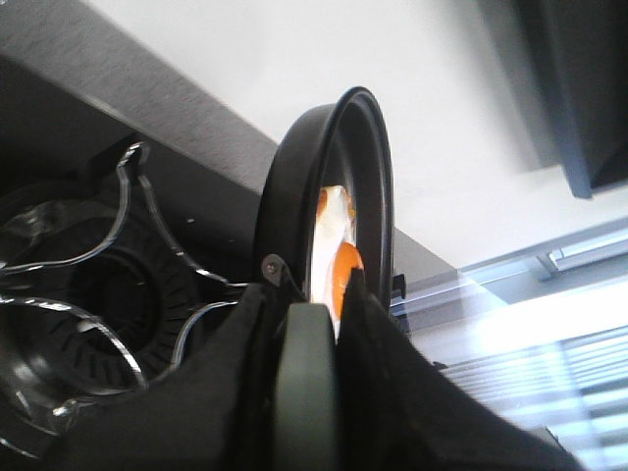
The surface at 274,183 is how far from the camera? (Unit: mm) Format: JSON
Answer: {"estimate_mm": 169}
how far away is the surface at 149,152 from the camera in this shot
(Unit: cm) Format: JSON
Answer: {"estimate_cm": 43.3}
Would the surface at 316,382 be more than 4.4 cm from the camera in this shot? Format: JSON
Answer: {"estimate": true}
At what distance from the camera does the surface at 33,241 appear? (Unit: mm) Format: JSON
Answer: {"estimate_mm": 295}
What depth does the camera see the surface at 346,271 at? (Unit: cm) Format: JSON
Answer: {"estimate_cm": 22.8}
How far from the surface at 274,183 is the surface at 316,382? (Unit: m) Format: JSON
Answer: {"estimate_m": 0.091}
